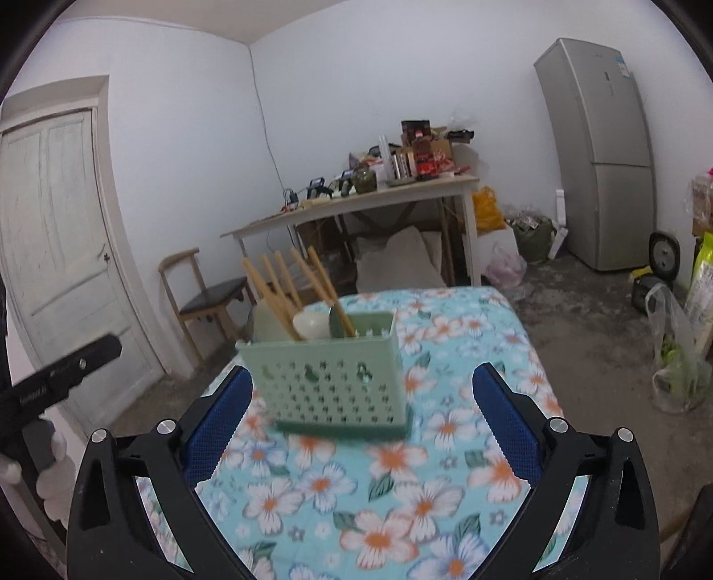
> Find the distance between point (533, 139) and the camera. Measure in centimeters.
161
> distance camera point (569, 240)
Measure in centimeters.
171
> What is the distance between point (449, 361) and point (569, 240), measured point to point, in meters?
2.07
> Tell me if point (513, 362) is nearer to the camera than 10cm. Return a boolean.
False
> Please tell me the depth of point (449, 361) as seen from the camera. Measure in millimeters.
387
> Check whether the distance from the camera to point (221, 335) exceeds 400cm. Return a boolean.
False
